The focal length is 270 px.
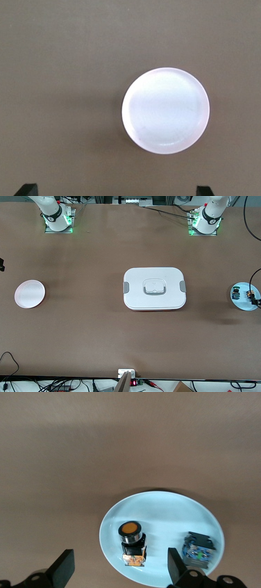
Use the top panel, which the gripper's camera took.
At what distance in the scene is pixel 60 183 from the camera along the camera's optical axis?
1.975ft

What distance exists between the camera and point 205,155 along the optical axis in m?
0.598

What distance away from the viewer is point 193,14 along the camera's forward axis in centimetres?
54.8

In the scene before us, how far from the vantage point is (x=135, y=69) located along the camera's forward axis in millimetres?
565

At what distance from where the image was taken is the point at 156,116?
58.0cm

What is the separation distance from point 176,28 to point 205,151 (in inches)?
10.94

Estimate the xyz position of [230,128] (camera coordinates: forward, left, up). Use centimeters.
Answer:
(58.9, -22.2, -6.8)

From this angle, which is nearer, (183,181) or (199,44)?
(199,44)

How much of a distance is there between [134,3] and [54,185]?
16.88 inches

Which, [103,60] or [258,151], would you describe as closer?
[103,60]

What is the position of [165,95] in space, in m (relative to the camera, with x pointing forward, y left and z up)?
(0.573, -0.075, 0.005)

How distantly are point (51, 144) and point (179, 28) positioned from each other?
1.202 feet

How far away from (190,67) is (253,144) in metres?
0.229

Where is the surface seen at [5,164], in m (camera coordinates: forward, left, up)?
(0.592, 0.273, -0.145)

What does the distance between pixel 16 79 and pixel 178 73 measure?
0.337 meters

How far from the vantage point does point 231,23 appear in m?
0.553

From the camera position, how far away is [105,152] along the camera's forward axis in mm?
593

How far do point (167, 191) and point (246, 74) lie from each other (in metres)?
0.313

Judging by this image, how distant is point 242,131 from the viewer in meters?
0.591

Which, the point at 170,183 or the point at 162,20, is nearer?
the point at 162,20

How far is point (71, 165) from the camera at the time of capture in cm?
59.6
